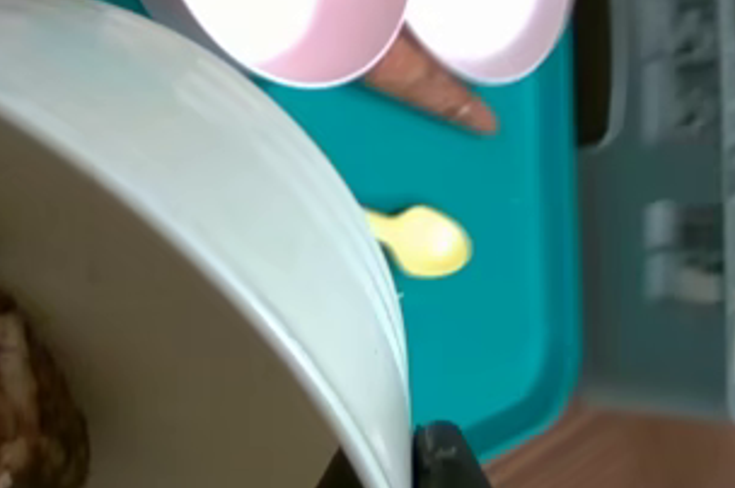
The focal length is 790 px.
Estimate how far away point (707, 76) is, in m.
0.457
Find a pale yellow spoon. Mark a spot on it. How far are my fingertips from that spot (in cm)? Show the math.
Where the fingertips would meet: pixel (398, 454), depth ≈ 9.5 cm
Pale yellow spoon: pixel (421, 235), depth ≈ 37.6 cm
Ahead = object depth − fingertip depth = 37.6 − 9.5 = 28.1 cm
Right of the fingertips ≈ 0.8 cm
Down from the fingertips ≈ -0.5 cm
Distance = √(ahead² + right² + down²) = √(28.1² + 0.8² + (-0.5)²) = 28.1 cm
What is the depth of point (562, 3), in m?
0.465
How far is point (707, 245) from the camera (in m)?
0.458
